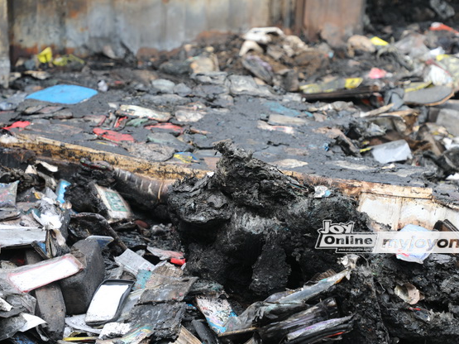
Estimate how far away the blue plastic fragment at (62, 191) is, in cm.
486.3
